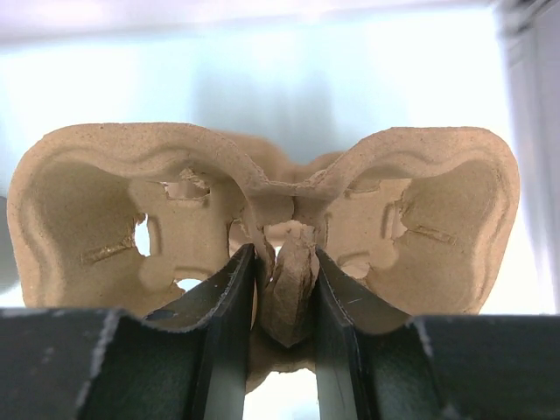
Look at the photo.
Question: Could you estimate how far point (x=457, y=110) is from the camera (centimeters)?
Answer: Roughly 35.9 centimeters from the viewpoint.

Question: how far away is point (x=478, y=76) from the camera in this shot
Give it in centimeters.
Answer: Looks like 36.1 centimeters.

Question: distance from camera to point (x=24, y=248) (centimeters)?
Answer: The camera is 12.6 centimeters from point (x=24, y=248).

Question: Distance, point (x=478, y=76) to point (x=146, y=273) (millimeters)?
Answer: My estimate is 378 millimeters.

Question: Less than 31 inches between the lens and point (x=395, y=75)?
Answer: Yes

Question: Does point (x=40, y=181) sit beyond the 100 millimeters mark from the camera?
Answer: Yes

